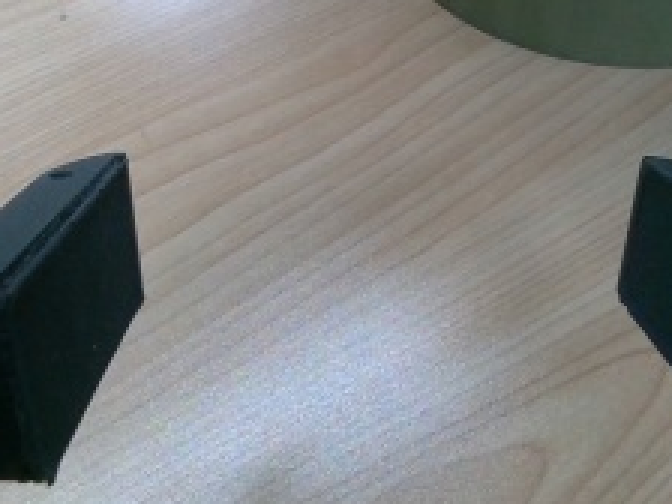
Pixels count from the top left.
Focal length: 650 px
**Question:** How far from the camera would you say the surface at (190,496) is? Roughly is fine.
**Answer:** Approx. 145 mm

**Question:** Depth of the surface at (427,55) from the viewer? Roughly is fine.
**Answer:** Approx. 210 mm

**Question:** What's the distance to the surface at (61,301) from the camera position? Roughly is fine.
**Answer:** Approx. 81 mm

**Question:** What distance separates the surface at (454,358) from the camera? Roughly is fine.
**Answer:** Approx. 157 mm

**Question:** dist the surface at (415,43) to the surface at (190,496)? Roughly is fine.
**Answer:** Approx. 152 mm

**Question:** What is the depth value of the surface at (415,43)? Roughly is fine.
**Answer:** Approx. 213 mm

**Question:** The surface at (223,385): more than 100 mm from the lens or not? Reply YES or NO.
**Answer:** YES

